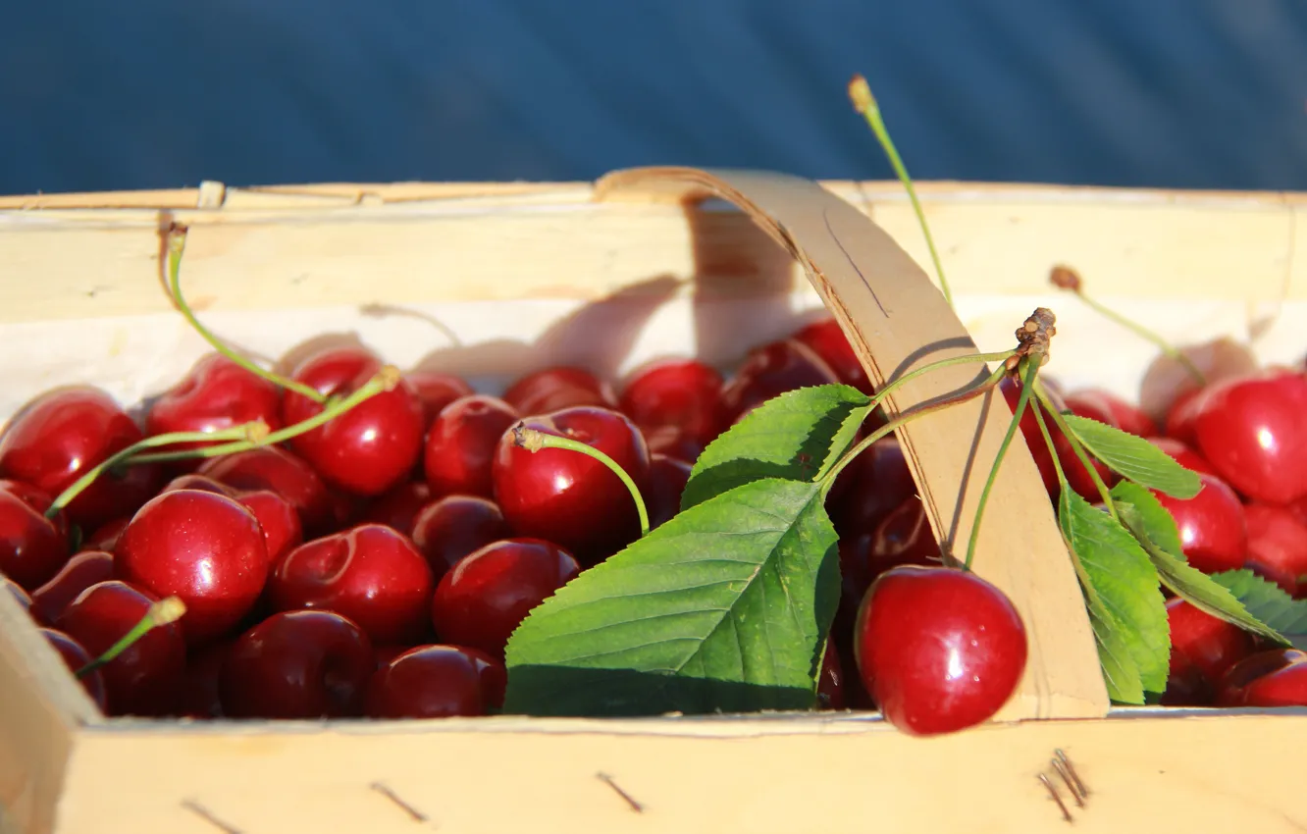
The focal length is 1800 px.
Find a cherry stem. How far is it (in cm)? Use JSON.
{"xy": [291, 430], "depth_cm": 30.9}
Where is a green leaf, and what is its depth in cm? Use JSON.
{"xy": [689, 614], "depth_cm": 24.2}
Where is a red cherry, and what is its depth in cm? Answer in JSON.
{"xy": [939, 649], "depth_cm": 22.7}
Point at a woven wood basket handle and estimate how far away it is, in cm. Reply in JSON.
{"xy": [928, 442], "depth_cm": 24.6}
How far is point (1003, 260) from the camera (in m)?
0.370
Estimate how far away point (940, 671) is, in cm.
22.6
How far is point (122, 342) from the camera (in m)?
0.342
